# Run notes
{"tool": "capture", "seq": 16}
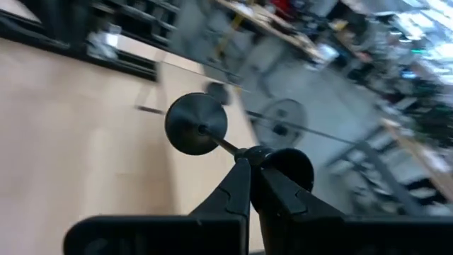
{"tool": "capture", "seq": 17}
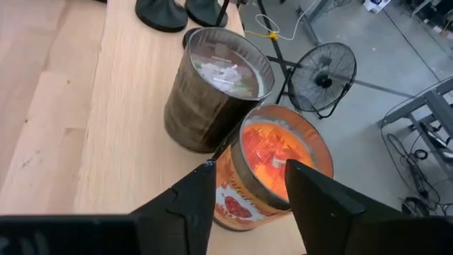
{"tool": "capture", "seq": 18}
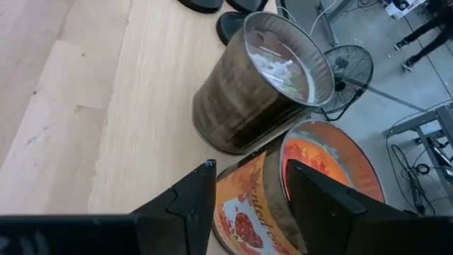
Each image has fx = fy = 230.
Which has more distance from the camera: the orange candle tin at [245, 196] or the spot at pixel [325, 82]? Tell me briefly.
Farther: the spot at pixel [325, 82]
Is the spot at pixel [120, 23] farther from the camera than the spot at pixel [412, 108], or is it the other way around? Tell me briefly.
Probably the spot at pixel [412, 108].
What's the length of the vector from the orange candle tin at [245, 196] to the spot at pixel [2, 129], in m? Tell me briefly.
Close to 0.29 metres.
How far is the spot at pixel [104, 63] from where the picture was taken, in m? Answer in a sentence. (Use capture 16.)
The spot at pixel [104, 63] sits about 0.59 metres away.
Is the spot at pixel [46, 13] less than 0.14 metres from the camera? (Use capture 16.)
No.
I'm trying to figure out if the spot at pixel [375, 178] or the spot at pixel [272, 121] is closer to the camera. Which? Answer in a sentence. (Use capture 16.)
The spot at pixel [272, 121] is the nearer one.
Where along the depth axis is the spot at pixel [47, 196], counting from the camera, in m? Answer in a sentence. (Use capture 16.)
Its depth is about 0.35 metres.
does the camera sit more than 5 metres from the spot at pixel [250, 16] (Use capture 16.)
No.
